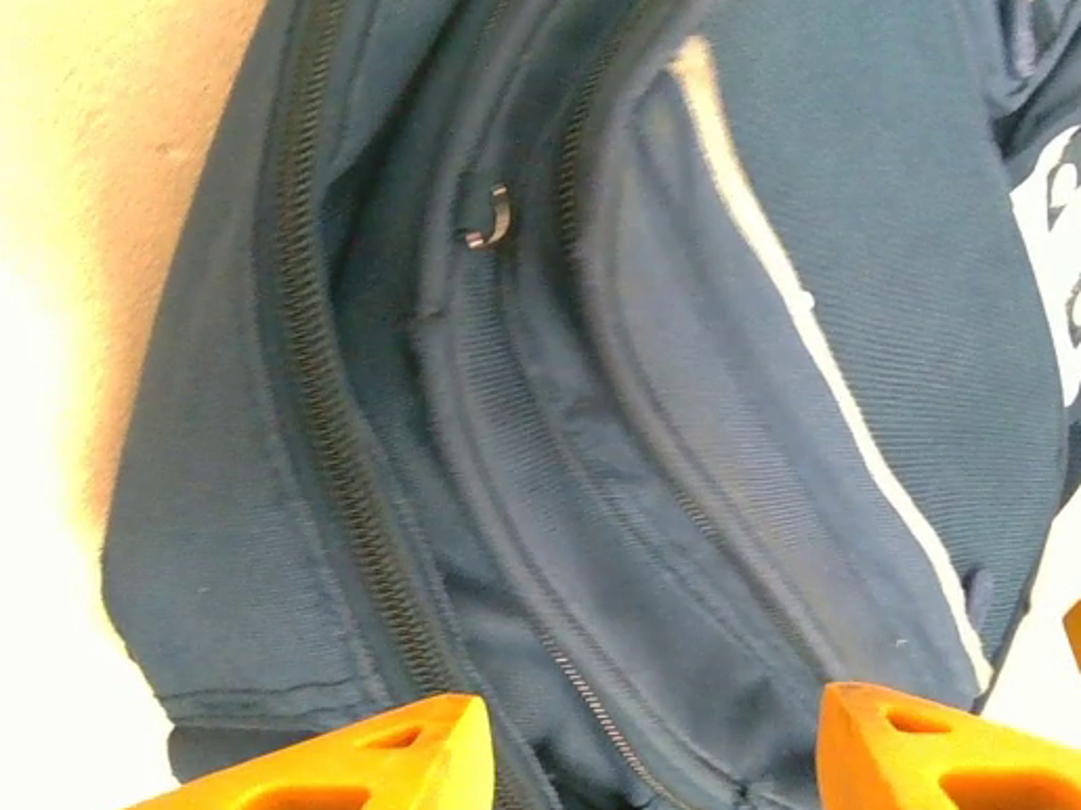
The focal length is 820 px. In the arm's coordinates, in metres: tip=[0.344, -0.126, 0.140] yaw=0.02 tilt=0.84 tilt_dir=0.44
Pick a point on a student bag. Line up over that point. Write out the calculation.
Student bag: at (815, 242)
Going straight down, the gripper lands at: (410, 604)
Error right in the image ≈ 0.094 m
Error up in the image ≈ 0.061 m
Image right, in the arm's axes = (cos(yaw), sin(yaw)) = (cos(0.02), sin(0.02)) = (1.000, 0.020)
Image up, in the arm's axes = (-sin(yaw), cos(yaw)) = (-0.020, 1.000)
Move = error right × image right + error up × image up = 0.094 × (1.000, 0.020) + 0.061 × (-0.020, 1.000) = (0.093, 0.063) m
New position = tip + move = (0.344, -0.126) + (0.093, 0.063) = (0.437, -0.063) m
Length of the move = √(0.093² + 0.063²) = 0.112 m
Already lined up (within 0.02 m)? 0.112 ≥ 0.02, so no
